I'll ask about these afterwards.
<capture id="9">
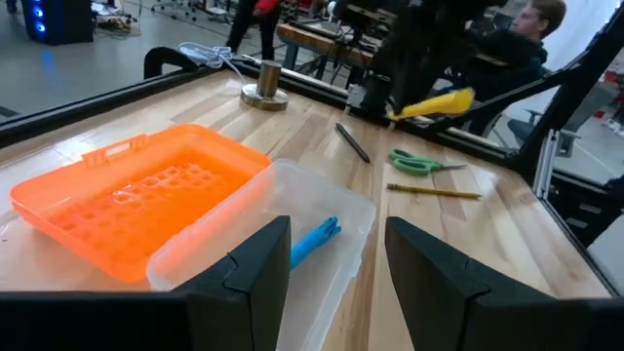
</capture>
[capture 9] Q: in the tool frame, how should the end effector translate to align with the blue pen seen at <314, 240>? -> Left 0.011 meters, then down 0.112 meters
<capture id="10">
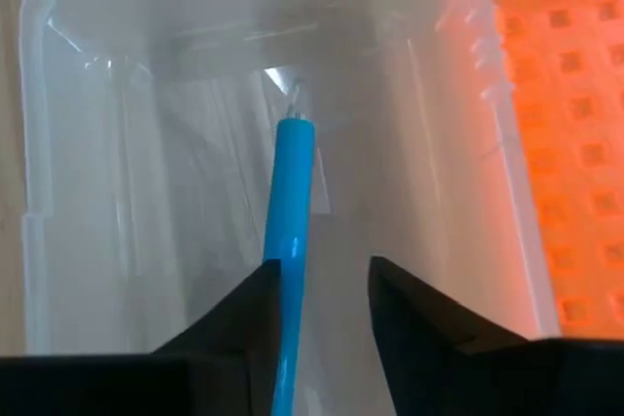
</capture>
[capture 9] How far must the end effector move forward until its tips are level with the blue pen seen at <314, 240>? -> 0.182 meters
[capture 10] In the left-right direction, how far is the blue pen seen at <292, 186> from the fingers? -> Left 0.009 meters
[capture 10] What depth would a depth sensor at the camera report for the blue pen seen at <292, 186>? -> 0.118 meters
